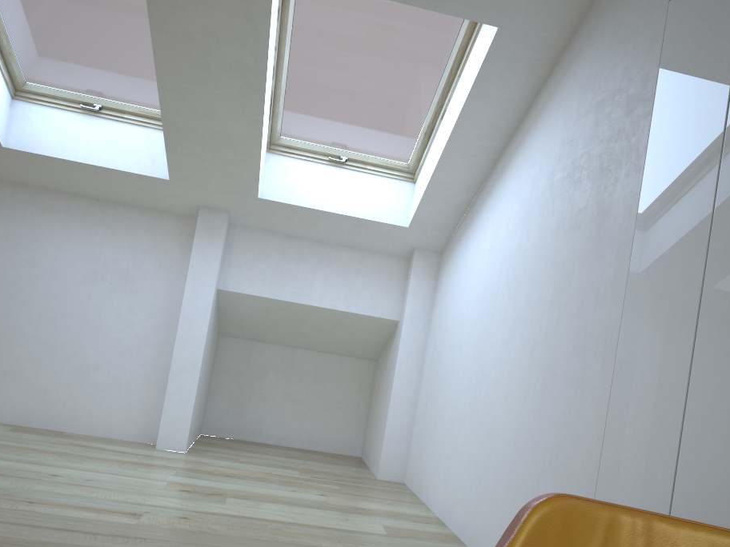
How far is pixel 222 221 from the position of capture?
16.7ft

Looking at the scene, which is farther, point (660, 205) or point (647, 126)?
point (647, 126)

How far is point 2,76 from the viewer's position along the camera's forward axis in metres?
4.60

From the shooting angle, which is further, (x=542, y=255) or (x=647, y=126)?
(x=542, y=255)

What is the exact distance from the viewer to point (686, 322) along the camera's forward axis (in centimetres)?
197

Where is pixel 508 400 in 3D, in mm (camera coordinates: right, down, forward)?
(677, 597, 3288)

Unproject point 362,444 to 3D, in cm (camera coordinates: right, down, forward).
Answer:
(-2, 148, 606)

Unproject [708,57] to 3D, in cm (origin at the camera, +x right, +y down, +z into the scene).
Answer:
(104, -65, 216)

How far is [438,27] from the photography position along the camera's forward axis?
3954 millimetres

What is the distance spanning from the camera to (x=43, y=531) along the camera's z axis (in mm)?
2691

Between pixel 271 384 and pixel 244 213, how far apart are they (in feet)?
5.35

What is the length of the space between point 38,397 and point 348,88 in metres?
2.99

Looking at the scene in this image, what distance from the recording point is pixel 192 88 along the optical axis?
13.3 ft

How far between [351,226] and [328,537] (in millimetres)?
2447

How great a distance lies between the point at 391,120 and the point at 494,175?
817mm

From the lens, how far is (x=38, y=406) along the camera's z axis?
4986mm

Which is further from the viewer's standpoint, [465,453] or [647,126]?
[465,453]

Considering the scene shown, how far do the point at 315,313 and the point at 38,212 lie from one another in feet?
6.76

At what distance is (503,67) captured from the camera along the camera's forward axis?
3623mm

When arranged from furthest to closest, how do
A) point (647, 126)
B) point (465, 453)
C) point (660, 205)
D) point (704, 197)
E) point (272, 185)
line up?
point (272, 185) → point (465, 453) → point (647, 126) → point (660, 205) → point (704, 197)

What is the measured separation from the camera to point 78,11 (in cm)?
418

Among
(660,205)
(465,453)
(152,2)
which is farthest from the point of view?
(465,453)

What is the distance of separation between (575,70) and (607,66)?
36 cm
